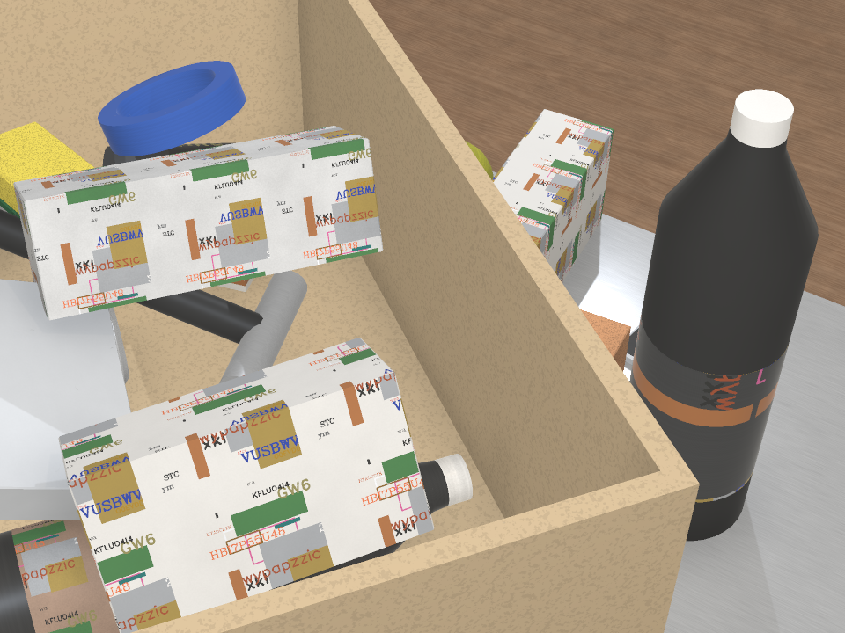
Query: Guess how far pixel (x=663, y=6) is from the lens. Use mm. Answer in JSON.
Result: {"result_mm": 3139}
Query: Estimate the distance between the camera and the box near (x=198, y=219). Use mm. Answer in JSON.
Result: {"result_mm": 817}
Query: Tell me how far into the scene the bottle near (x=725, y=303) sits, measured from the camera. Use mm. Answer in JSON.
Result: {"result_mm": 769}
Query: Is pixel (x=28, y=22) farther from the camera than pixel (x=348, y=532), or is it the other way around? Answer in JSON.
Result: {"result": "pixel (x=28, y=22)"}
Query: Is pixel (x=360, y=344) further away from the camera than pixel (x=262, y=13)? Answer in JSON.
Result: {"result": false}
Query: how far apart pixel (x=348, y=532) and the bottle near (x=725, y=303)
Use mm. Answer in JSON.
Result: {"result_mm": 239}
Query: For this image, determine the depth of pixel (x=685, y=225). Use mm. Answer in JSON.
Result: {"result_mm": 764}
Query: Quick one: depth of pixel (x=605, y=398), in mm? Answer in JSON.
Result: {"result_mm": 712}
